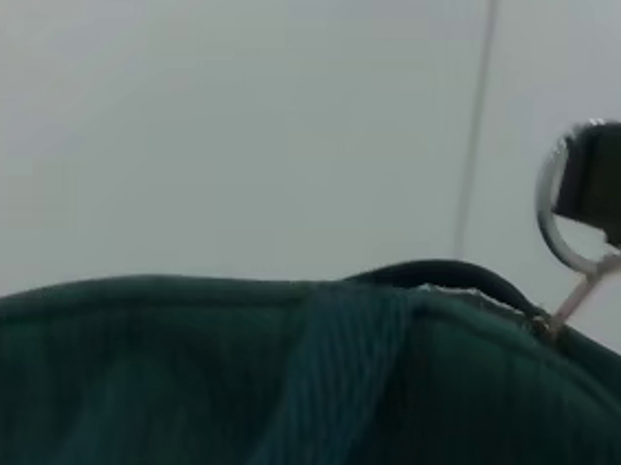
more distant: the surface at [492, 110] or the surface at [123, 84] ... surface at [492, 110]
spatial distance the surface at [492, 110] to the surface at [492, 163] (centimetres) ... 2.8
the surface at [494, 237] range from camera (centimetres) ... 72.1
